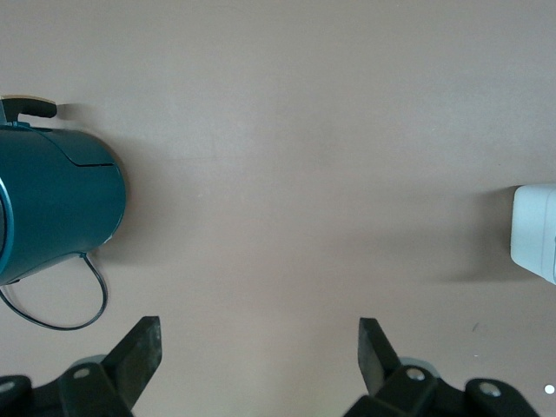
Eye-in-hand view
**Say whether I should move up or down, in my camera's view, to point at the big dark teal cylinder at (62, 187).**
up

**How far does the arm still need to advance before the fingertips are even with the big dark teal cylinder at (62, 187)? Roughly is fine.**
13 inches

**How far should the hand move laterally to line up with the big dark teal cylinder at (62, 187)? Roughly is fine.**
left 12 inches

